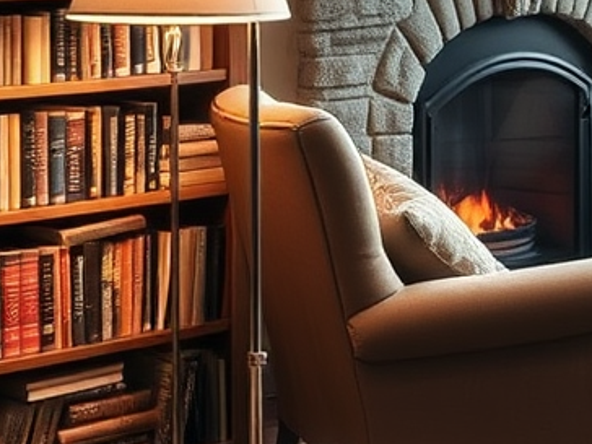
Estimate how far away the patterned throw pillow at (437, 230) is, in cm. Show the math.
Edge pixels: (363, 156), (479, 276)
Real size ~ 34.1 cm
Size in the image = sqrt((479 - 363)**2 + (276 - 156)**2) = 167 px
Focal length ~ 2150 px
Distance = focal length * real size / size in the image = 2150 * 34.1 / 167 = 439.0 cm
